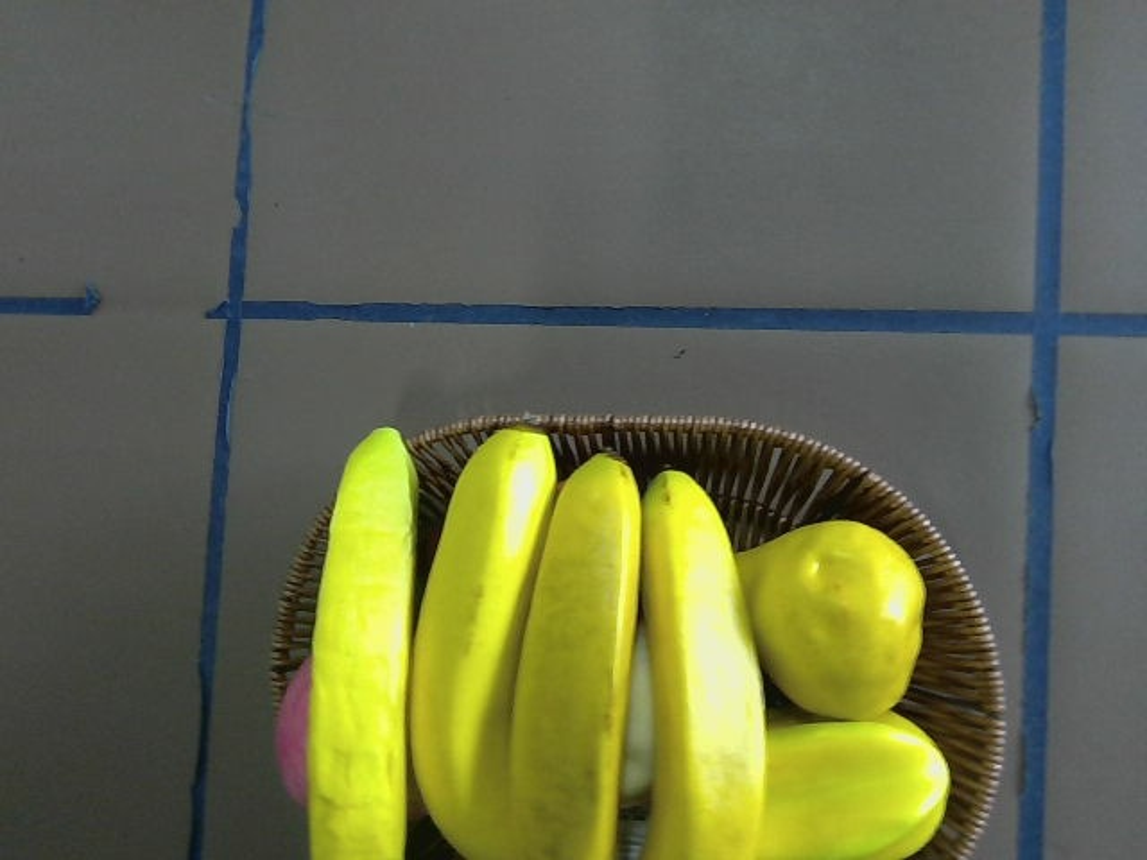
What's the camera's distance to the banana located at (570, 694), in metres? Its depth is about 0.292 m.
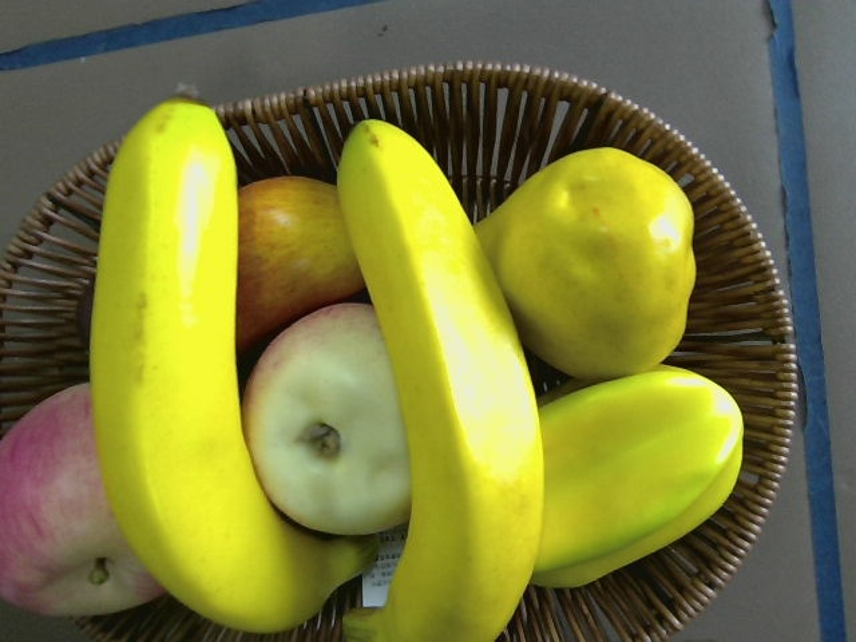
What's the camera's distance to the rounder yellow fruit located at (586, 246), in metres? Its depth is about 0.179 m.
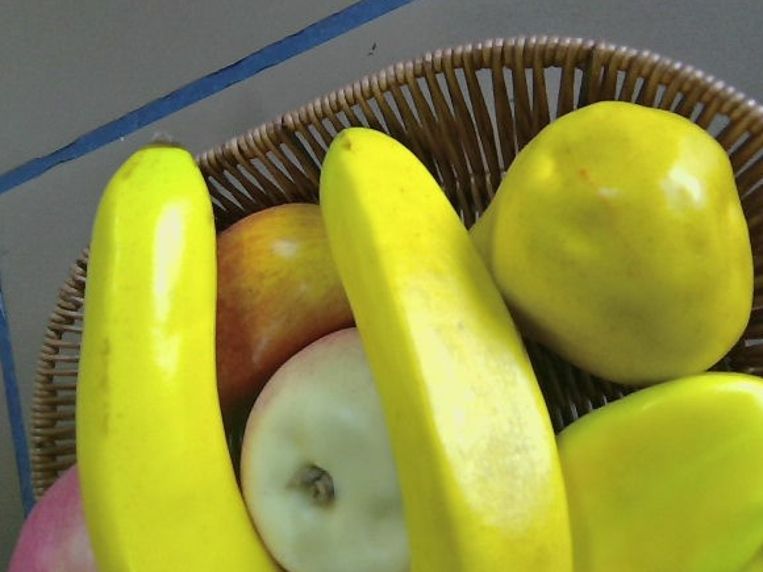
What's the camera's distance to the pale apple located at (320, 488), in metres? Its depth is about 0.167 m.
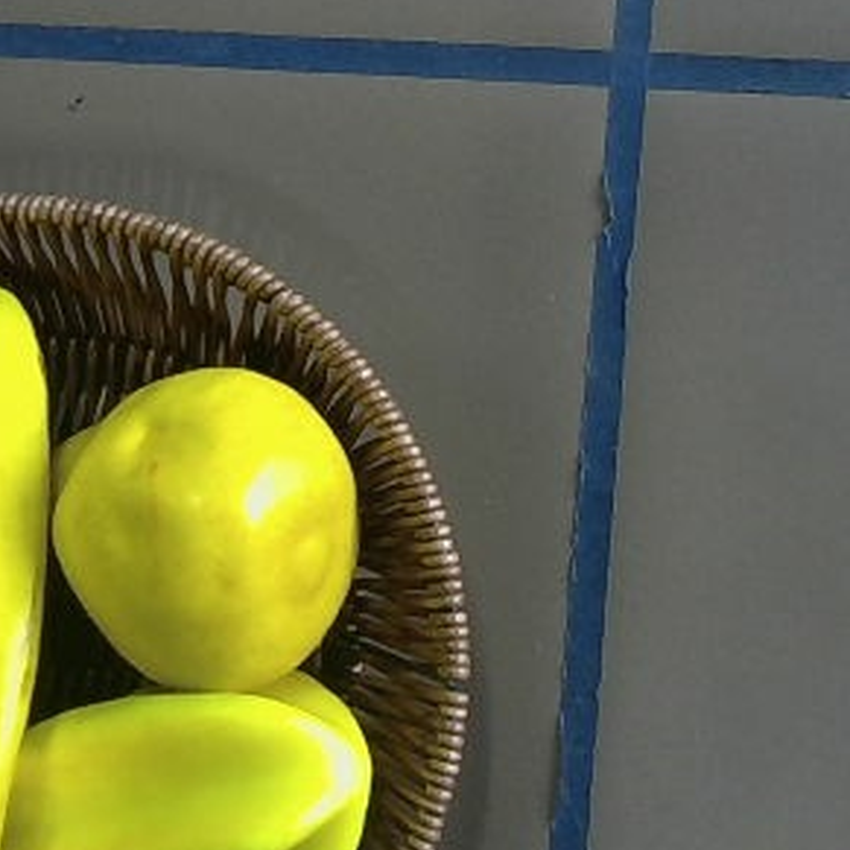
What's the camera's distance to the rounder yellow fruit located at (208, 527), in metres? Its depth is about 0.294 m.
